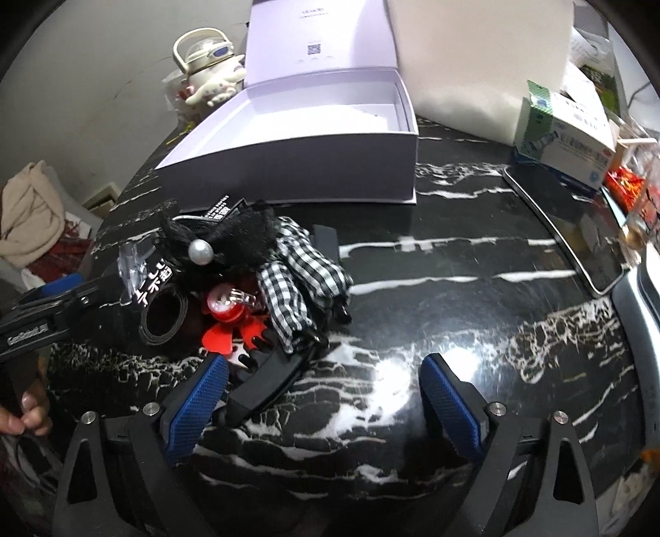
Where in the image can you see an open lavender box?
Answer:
[314, 136]
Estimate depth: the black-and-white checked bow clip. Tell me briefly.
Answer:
Around 4.1 inches.
